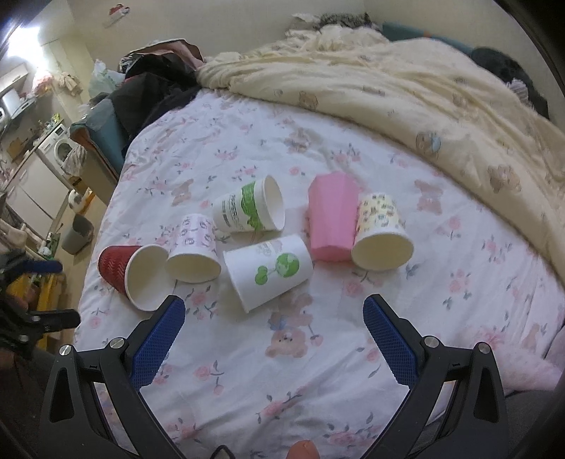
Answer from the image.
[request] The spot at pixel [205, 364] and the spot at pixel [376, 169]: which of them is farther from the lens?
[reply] the spot at pixel [376, 169]
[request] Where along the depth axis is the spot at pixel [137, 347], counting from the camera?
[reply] 0.062m
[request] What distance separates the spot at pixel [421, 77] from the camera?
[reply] 0.374m
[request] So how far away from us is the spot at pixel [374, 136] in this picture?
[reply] 0.353m
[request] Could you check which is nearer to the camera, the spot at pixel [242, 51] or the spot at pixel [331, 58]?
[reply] the spot at pixel [331, 58]
